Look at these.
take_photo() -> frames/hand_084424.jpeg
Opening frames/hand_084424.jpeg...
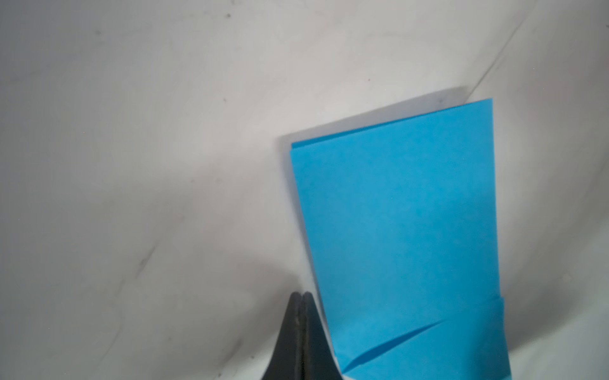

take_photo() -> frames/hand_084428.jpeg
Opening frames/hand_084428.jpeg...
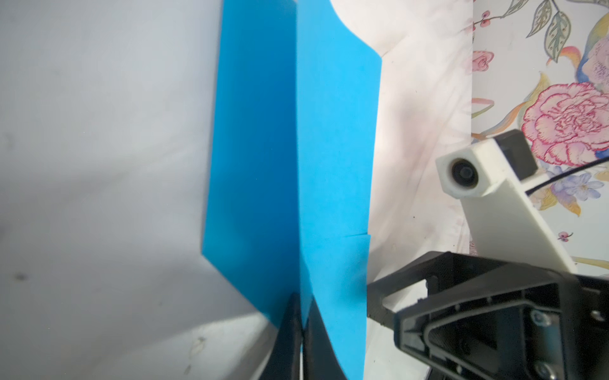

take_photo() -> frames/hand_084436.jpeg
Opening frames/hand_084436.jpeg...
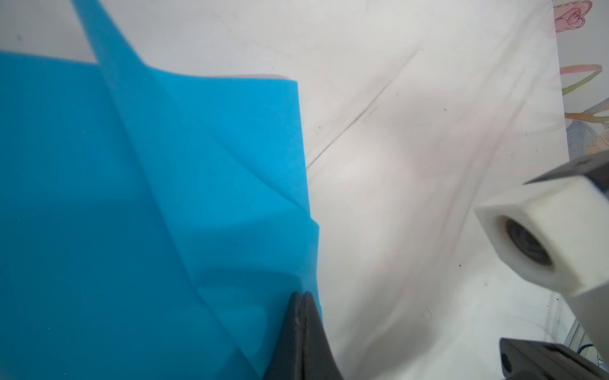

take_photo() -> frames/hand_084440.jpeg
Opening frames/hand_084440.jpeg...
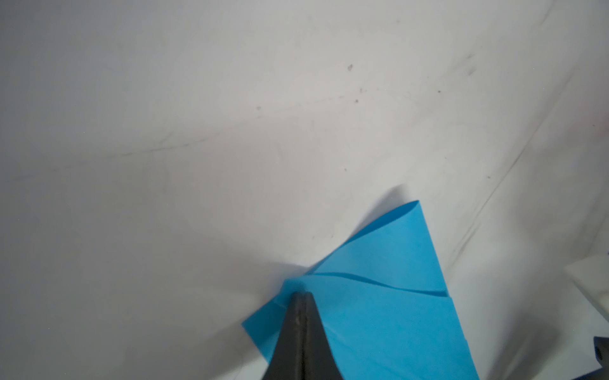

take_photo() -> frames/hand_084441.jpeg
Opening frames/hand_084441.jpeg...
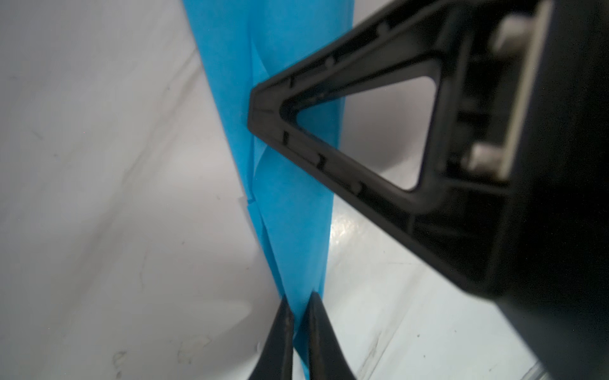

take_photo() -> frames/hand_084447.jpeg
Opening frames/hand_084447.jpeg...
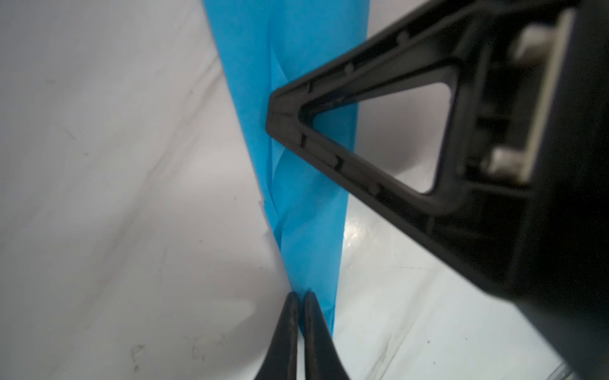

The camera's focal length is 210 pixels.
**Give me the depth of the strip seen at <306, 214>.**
9.4 cm

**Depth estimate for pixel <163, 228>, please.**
7.9 cm

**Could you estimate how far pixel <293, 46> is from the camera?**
8.6 cm

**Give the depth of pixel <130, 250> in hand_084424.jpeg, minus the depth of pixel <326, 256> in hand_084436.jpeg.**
-2.5 cm

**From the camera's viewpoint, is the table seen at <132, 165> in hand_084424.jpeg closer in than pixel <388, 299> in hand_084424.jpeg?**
yes

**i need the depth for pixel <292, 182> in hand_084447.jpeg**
9.1 cm

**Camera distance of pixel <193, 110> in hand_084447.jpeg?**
7.8 cm

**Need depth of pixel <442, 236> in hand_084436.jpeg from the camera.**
15.9 cm

